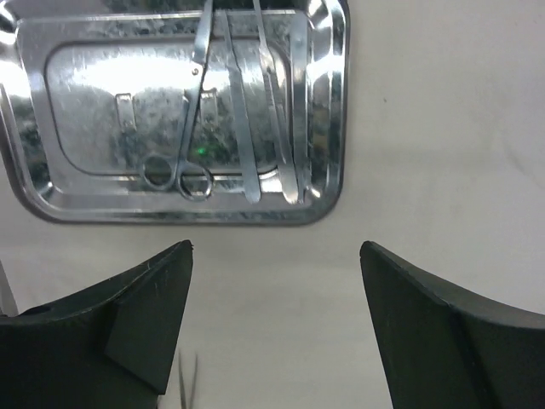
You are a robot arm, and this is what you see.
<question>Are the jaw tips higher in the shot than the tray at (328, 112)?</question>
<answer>no</answer>
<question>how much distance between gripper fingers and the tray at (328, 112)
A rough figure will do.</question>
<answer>about 12 centimetres</answer>
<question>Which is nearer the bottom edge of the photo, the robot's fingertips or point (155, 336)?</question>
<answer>point (155, 336)</answer>
